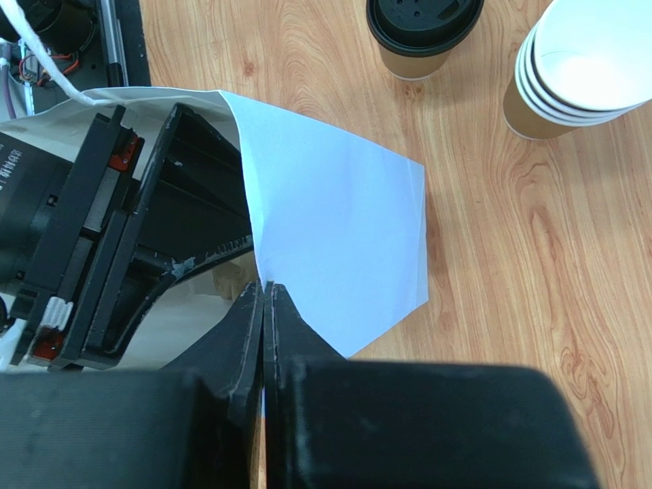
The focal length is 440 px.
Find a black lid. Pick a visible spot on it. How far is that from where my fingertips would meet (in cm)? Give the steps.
Where the fingertips would meet: pixel (261, 293), depth ≈ 14.9 cm
Black lid: pixel (418, 26), depth ≈ 33.0 cm
Ahead = object depth - fingertip depth = 33.0 - 14.9 = 18.1 cm
Right of the fingertips ≈ 11.9 cm
Down from the fingertips ≈ -18.2 cm
Straight-line distance = sqrt(ahead^2 + right^2 + down^2) = sqrt(18.1^2 + 11.9^2 + (-18.2)^2) = 28.3 cm
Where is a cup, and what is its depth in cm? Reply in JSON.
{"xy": [614, 45], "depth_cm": 27.5}
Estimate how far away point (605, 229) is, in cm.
38.6
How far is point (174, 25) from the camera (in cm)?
49.7
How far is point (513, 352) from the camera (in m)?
0.40
